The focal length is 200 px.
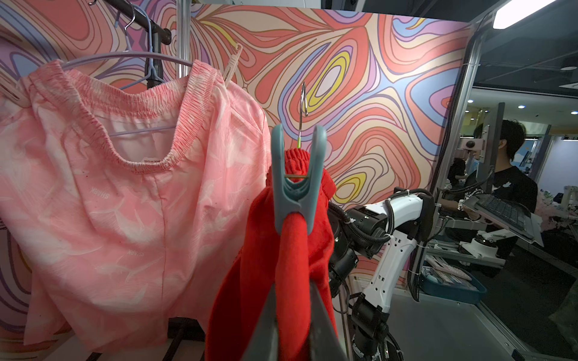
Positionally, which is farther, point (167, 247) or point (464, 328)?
point (464, 328)

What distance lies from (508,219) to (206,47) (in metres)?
1.152

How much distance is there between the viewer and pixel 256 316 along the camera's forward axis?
100mm

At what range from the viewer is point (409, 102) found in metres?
0.714

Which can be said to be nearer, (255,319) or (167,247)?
(255,319)

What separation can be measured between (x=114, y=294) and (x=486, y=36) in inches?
42.29

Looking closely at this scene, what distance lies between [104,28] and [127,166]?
48.4 centimetres

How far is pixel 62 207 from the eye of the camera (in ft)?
0.950

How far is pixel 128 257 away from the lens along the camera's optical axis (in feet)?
1.127

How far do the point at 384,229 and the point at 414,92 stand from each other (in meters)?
0.552

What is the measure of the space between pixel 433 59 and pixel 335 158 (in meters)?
0.444

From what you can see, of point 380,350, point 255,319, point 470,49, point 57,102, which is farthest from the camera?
point 470,49

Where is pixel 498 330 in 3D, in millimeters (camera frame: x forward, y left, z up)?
(684, -706, -487)

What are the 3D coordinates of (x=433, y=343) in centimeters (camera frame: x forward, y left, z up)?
(61.6, -43.7, -47.4)

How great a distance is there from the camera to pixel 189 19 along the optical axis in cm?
75.8

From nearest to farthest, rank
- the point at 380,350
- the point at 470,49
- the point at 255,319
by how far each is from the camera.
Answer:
1. the point at 255,319
2. the point at 380,350
3. the point at 470,49

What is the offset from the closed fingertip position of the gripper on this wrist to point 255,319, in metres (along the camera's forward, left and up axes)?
(0.005, 0.018, -0.015)

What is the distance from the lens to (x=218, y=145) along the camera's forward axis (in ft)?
1.117

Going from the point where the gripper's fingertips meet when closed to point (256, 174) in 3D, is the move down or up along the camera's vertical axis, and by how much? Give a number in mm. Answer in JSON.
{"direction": "up", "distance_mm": 58}

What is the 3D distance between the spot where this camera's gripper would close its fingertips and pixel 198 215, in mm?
287

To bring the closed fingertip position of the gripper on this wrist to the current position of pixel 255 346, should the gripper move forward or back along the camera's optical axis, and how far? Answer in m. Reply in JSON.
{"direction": "back", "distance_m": 0.034}

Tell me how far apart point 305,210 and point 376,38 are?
31.55 inches

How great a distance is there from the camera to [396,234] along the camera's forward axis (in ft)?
1.789

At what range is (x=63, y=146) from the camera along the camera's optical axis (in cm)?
29.4

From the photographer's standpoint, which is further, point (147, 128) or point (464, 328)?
point (464, 328)

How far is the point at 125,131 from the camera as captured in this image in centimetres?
33.3

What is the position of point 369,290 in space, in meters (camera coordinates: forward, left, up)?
(0.540, -0.212, -0.282)
